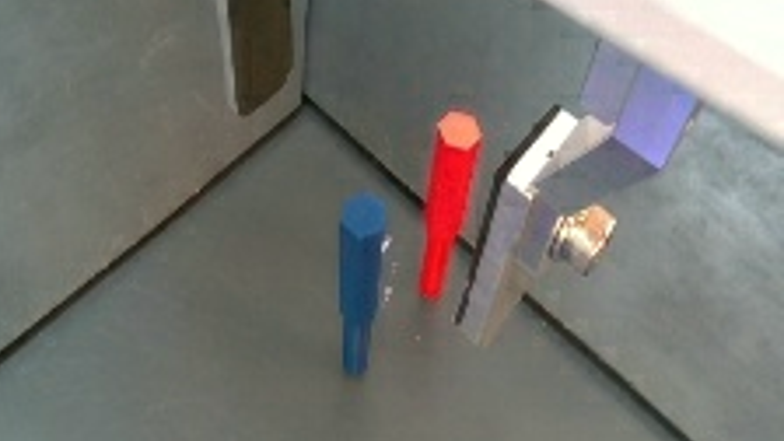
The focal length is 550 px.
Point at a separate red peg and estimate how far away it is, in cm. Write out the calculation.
Position in the image: (449, 204)
Edge pixels: (423, 201), (468, 209)
Apparent size = √((468 − 423)² + (209 − 201)²) = 46 px
Real size ≈ 2.5 cm
Distance = focal length × real size ÷ apparent size = 550 × 2.5 ÷ 46 = 29.9 cm
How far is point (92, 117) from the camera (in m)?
0.353
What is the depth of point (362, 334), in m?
0.299
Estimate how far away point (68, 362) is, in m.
0.337
